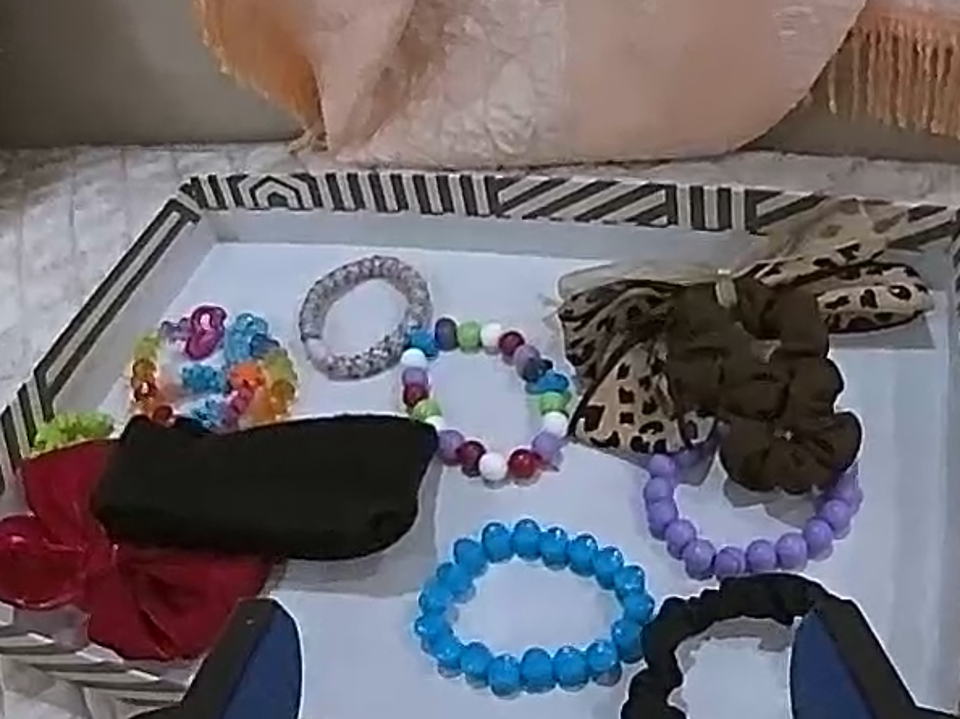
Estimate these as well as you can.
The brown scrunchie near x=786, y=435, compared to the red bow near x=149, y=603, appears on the right side in the image.
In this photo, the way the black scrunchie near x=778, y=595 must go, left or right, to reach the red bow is left.
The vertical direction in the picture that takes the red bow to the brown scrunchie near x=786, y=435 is up.
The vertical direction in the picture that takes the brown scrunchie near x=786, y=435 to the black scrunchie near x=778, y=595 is down.
